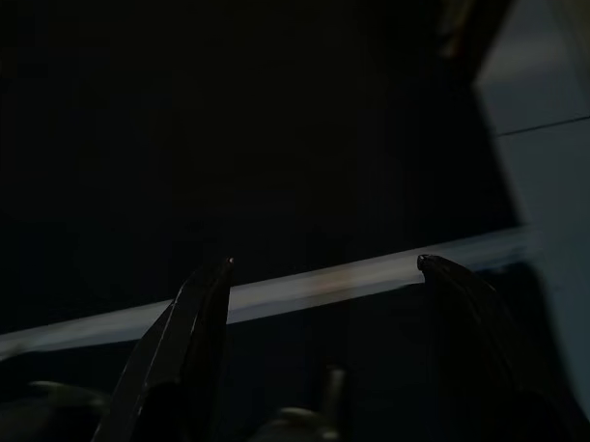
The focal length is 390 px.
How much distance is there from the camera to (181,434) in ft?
0.273

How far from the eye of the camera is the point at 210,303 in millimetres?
98

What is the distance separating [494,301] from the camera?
8.3 cm

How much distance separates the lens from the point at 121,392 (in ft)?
0.228

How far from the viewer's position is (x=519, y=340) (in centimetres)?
7.3

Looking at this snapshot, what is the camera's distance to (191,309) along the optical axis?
0.284ft

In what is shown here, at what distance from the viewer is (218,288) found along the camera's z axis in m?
0.096

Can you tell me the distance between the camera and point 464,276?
0.310 feet

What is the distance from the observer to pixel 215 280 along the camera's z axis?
93 millimetres
